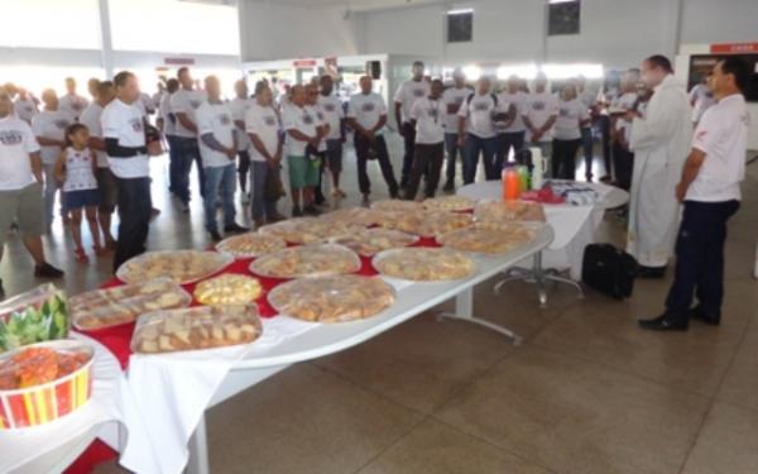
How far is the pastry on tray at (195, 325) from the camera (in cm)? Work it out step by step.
Edges: (132, 334), (262, 322)
Physical span ≈ 38.1 cm
Apparent span = √((262 - 132)² + (334 - 322)²) = 131 px
Focal length ≈ 550 px
Distance = focal length × physical span / apparent span = 550 × 38.1 / 131 = 160.0 cm
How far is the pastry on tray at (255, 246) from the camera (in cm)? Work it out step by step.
Edges: (217, 250), (283, 239)
Physical span ≈ 30.7 cm
Apparent span = √((283 - 217)² + (250 - 239)²) = 67 px
Distance = focal length × physical span / apparent span = 550 × 30.7 / 67 = 252.0 cm
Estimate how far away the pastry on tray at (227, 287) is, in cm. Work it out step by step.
Edges: (193, 290), (262, 287)
Physical span ≈ 24.3 cm
Apparent span = √((262 - 193)² + (290 - 287)²) = 69 px
Distance = focal length × physical span / apparent span = 550 × 24.3 / 69 = 193.7 cm
